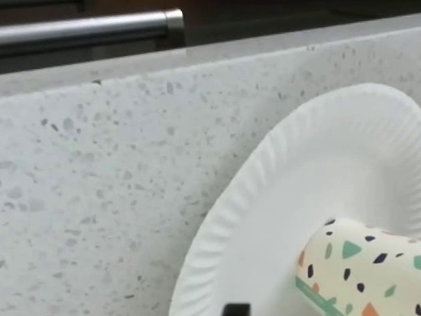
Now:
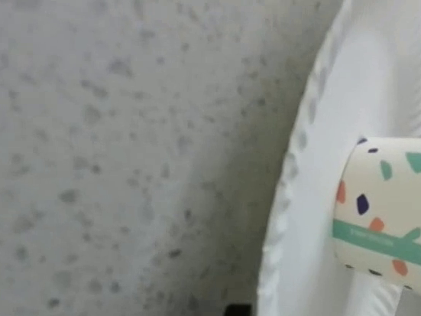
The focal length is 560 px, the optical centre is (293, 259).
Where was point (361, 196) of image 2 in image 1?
[311, 265]
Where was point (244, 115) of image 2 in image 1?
[190, 223]
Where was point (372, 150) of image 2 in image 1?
[329, 232]
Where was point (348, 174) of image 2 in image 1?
[309, 246]
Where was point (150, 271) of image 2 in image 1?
[113, 303]
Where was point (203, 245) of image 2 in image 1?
[155, 290]
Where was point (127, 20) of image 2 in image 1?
[96, 199]
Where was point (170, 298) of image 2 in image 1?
out of view
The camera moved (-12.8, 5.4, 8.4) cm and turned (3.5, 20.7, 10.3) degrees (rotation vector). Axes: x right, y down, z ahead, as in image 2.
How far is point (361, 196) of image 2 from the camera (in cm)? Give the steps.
Match in image 1: (311, 265)
Lens distortion: small
Corrected for the turn = (311, 265) rotated by (-3.5, -20.7, -10.3) degrees = (107, 316)
Disparity in x = 107 − 361 = -254 px
Pixels from centre = 107 − 293 = -186 px
Depth = (focal length × move right − pixels from centre × move ahead) / disparity = (560 × (-12.8) − (-186) × 8.4) / (-254) = (-7168 − (-1562.4)) / (-254) = -5605.6 / (-254) = 22.1 cm
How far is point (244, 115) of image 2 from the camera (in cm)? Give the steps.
Match in image 1: (190, 223)
Lens distortion: small
Corrected for the turn = (190, 223) rotated by (-3.5, -20.7, -10.3) degrees = (-46, 297)
Disparity in x = -46 − 244 = -290 px
Pixels from centre = -46 − 293 = -339 px
Depth = (focal length × move right − pixels from centre × move ahead) / disparity = (560 × (-12.8) − (-339) × 8.4) / (-290) = (-7168 − (-2847.6)) / (-290) = -4320.4 / (-290) = 14.9 cm
